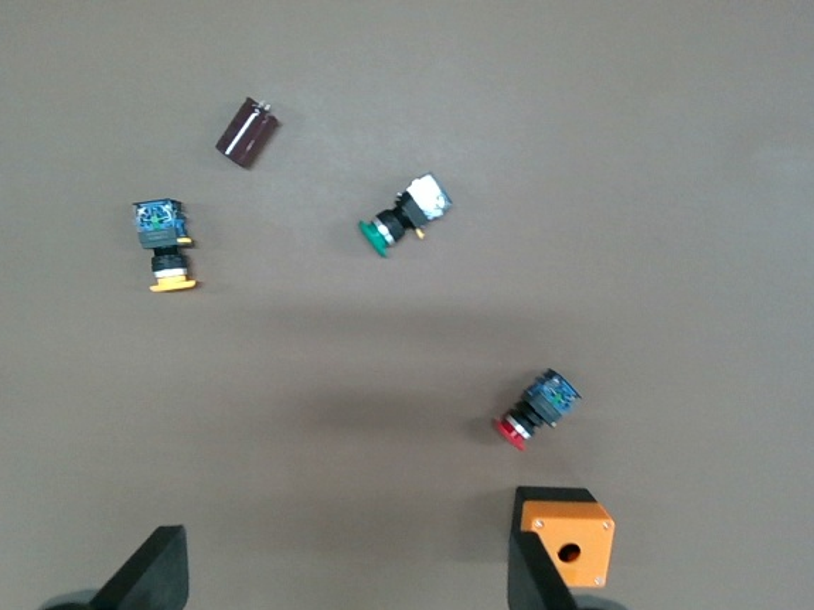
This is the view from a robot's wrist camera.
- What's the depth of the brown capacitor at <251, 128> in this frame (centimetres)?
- ~45.7 centimetres
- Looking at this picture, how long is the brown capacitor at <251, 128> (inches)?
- ~2.1 inches
